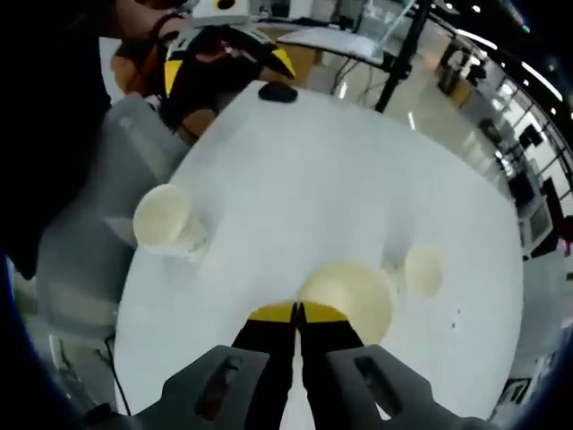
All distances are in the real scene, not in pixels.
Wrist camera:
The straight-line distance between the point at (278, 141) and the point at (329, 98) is 227 mm.
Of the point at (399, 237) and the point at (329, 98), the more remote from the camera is the point at (329, 98).
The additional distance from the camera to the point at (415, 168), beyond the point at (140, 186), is 115 mm.
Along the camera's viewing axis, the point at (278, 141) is 341 mm out.
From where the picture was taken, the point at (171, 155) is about 293 mm away.
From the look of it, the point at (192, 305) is 213 mm from the camera.
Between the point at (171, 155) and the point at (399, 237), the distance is 444 mm.
